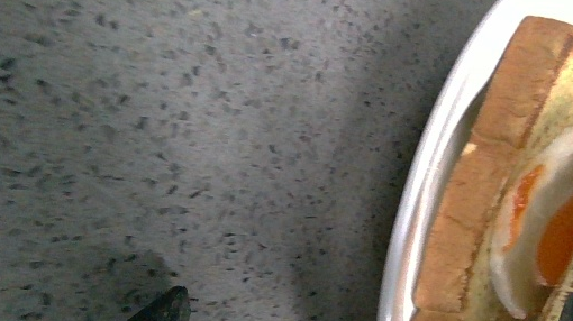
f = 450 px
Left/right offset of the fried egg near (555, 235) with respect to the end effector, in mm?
68 mm to the right.
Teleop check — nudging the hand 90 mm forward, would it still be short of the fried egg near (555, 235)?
No.
